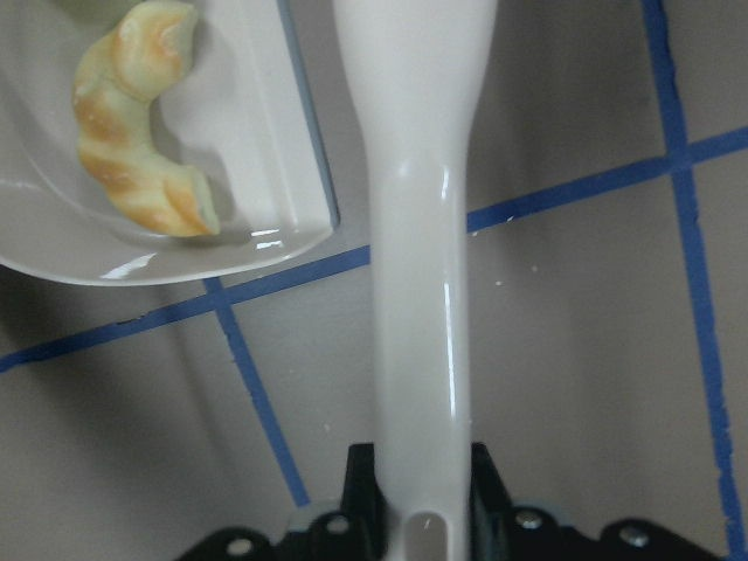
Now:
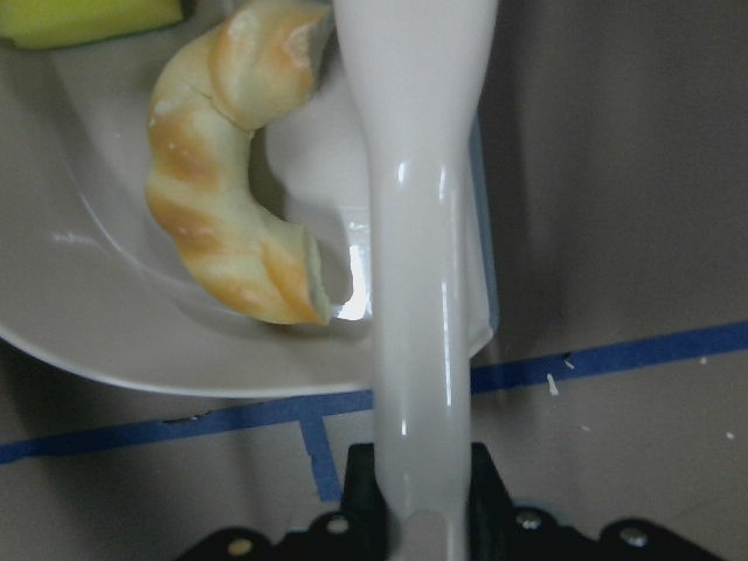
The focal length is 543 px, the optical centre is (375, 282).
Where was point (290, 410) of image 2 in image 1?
[207, 304]
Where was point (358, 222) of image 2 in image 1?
[235, 160]
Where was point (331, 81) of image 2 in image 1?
[202, 59]
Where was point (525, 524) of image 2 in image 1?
on the gripper
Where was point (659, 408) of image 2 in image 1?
hidden
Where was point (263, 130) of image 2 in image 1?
[157, 99]
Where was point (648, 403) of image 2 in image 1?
hidden
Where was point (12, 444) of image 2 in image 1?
[4, 355]
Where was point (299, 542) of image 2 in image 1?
on the gripper
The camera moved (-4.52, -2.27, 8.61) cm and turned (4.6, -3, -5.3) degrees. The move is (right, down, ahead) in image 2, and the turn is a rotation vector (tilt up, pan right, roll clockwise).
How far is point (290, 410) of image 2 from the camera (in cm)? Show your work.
Match in image 1: (207, 304)
Lens distortion: small
Without the rotation = (207, 304) rotated by (-4.6, 3, 5.3) degrees = (234, 333)
Shift in y = 333 - 410 = -77 px
Pixels from centre = 333 - 282 = 51 px
Depth = (focal length * move down - pixels from centre * move ahead) / shift = (543 * (-2.27) - 51 * 8.61) / (-77) = (-1232.61 - 439.11) / (-77) = -1671.72 / (-77) = 21.7 cm
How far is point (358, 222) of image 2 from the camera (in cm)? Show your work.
Match in image 1: (235, 160)
Lens distortion: small
Without the rotation = (235, 160) rotated by (-4.6, 3, 5.3) degrees = (276, 195)
Shift in x = 276 - 358 = -82 px
Pixels from centre = 276 - 375 = -99 px
Depth = (focal length * move right - pixels from centre * move ahead) / shift = (543 * (-4.52) - (-99) * 8.61) / (-82) = (-2454.36 - (-852.39)) / (-82) = -1601.97 / (-82) = 19.5 cm
